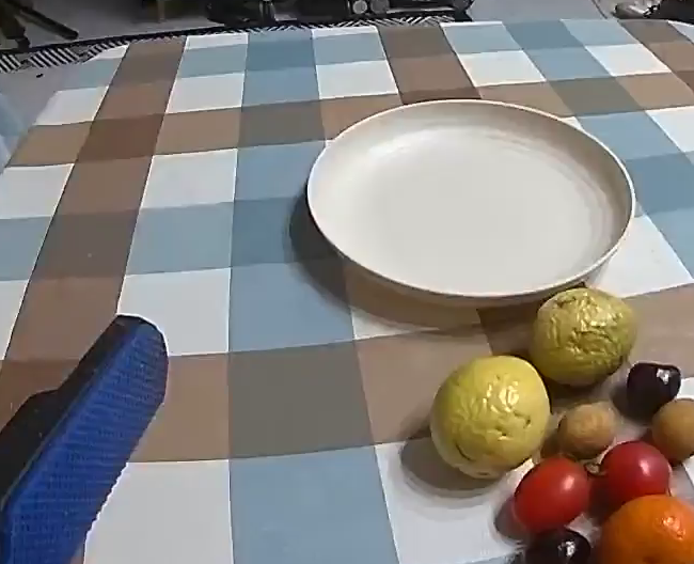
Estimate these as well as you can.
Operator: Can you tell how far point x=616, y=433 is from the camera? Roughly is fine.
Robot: 28cm.
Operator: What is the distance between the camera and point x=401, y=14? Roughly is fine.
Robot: 178cm.
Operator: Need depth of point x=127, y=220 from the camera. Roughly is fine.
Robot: 42cm.
